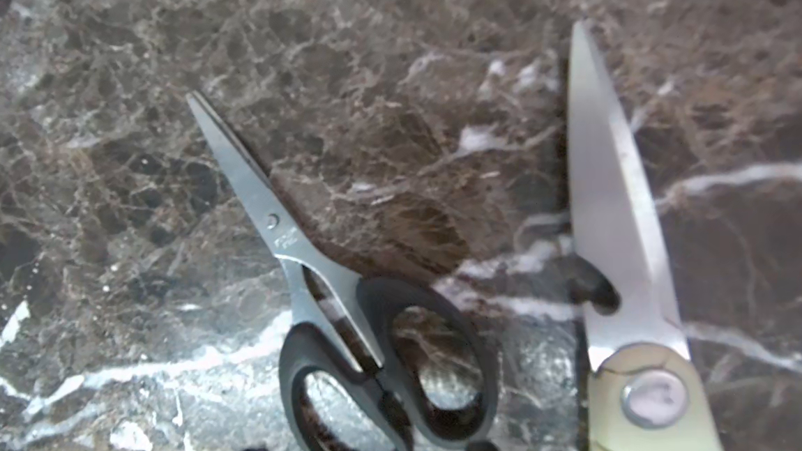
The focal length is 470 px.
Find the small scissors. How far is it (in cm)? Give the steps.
Position in the image: (383, 386)
Endpoints: (220, 118), (412, 425)
Size in the image = sqrt((412 - 220)**2 + (425 - 118)**2) = 362 px
Physical size ~ 9.8 cm
Depth = focal length * physical size / size in the image = 470 * 9.8 / 362 = 12.7 cm
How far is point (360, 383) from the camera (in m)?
0.133
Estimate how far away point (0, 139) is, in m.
0.139
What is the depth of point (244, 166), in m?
0.128
